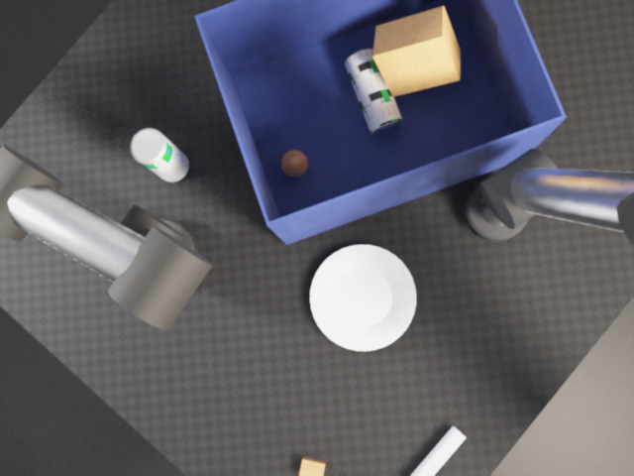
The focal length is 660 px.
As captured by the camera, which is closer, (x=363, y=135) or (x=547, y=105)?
(x=547, y=105)

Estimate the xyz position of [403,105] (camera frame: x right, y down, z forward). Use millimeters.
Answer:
(140, -214, 1064)

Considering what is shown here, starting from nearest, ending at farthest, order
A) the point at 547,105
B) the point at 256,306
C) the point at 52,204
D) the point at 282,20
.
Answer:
the point at 52,204 → the point at 547,105 → the point at 282,20 → the point at 256,306

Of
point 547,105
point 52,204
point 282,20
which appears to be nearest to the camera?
point 52,204

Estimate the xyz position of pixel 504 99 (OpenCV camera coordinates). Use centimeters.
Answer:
(29.1, -21.4, 102.0)

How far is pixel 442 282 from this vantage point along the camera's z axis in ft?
3.38

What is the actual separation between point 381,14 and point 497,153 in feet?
1.06

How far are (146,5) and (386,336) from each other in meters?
0.69

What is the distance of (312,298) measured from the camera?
102.2 cm

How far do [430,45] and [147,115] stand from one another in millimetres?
477

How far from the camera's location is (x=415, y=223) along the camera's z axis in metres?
1.04

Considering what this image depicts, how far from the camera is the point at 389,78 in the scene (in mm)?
1000

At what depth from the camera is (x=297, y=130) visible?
107.1 centimetres

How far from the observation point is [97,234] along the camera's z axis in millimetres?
776

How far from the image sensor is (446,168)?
34.54 inches

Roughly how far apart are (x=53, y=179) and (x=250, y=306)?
14.12 inches

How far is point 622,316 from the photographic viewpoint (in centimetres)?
170.5

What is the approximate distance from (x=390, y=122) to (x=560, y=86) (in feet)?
0.94

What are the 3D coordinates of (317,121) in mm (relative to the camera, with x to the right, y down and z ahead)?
(1, -189, 1071)

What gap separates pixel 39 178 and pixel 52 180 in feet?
0.06

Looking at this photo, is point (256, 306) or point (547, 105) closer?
point (547, 105)

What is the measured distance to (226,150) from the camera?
3.539ft

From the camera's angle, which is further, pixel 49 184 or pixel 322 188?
pixel 322 188
